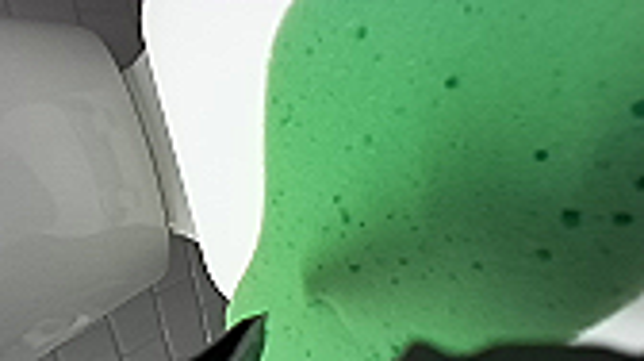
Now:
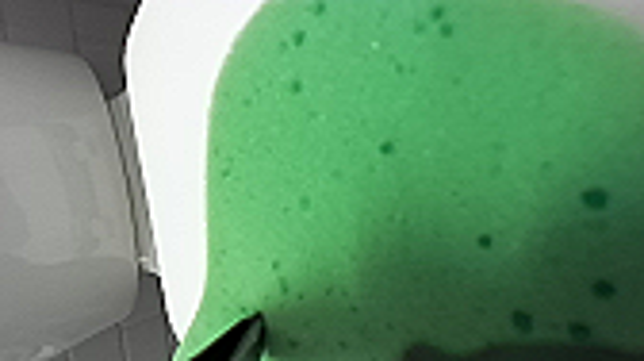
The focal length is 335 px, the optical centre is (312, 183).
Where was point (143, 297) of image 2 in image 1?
[174, 261]
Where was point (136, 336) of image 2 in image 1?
[171, 296]
